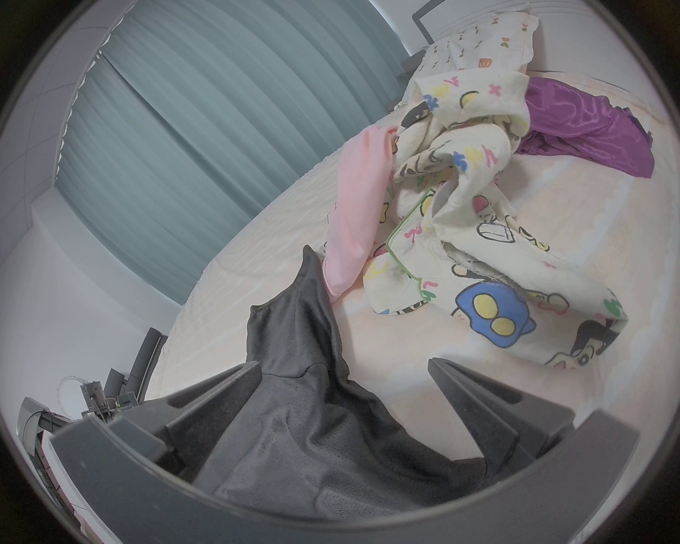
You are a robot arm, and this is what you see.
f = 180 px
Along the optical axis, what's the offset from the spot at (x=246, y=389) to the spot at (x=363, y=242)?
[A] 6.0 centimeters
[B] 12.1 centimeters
A
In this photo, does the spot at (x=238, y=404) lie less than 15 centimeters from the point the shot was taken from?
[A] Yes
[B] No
A
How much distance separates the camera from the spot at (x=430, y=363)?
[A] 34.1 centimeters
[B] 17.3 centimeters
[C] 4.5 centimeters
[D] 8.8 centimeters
D
